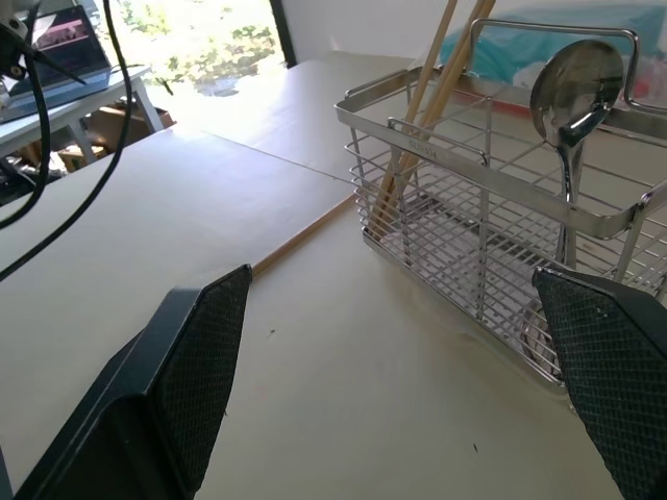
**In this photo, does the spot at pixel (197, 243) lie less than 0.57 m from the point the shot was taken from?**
yes

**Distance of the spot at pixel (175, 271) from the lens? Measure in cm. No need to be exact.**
It's 42 cm away.

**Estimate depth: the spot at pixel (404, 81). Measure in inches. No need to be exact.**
About 12 in.

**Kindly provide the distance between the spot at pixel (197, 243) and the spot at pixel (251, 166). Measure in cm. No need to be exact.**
Estimated: 17 cm.

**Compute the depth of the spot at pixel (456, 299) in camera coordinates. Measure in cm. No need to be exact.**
Its depth is about 31 cm.

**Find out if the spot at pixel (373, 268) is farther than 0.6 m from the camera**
no

